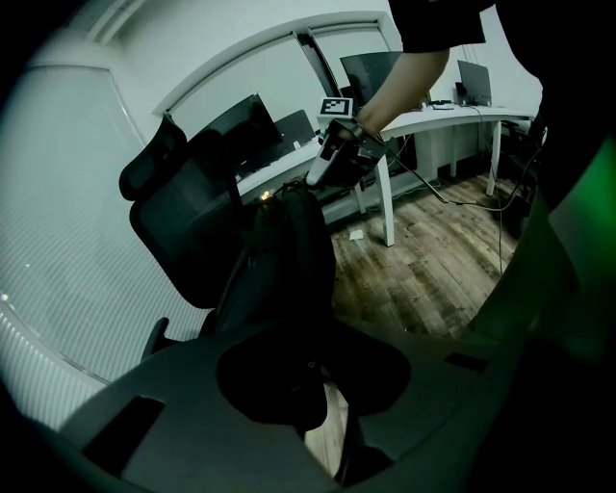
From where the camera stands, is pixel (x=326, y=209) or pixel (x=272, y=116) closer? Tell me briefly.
Depth-wise, of pixel (x=326, y=209) and pixel (x=272, y=116), the nearer is pixel (x=272, y=116).
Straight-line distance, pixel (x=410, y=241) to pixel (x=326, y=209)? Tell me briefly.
A string stretched from pixel (x=410, y=241) to pixel (x=326, y=209) would measure 97.1cm.
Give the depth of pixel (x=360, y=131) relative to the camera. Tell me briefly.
Pixel (x=360, y=131) appears at a camera distance of 19.9cm.
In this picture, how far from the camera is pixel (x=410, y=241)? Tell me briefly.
Measured from the camera, pixel (x=410, y=241) is 98.8cm away.
